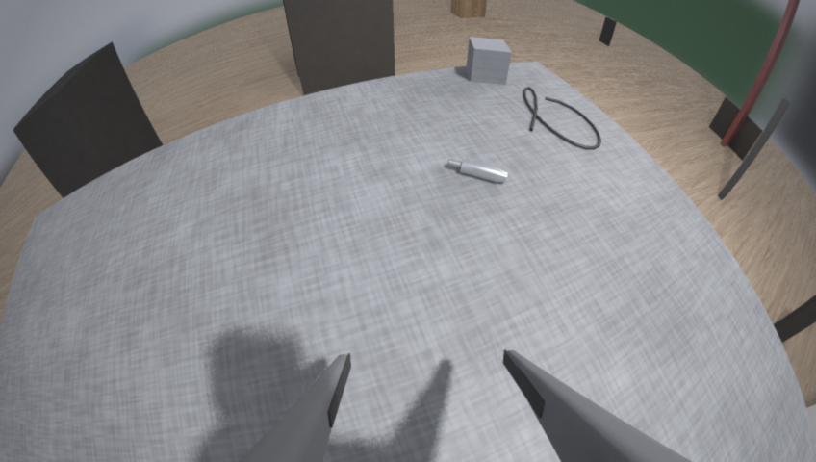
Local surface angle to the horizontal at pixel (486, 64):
90°
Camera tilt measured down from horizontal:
54°
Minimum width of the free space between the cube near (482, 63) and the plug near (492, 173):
15.1 cm
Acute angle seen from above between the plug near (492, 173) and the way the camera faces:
69°
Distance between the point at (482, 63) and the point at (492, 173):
16.7 cm
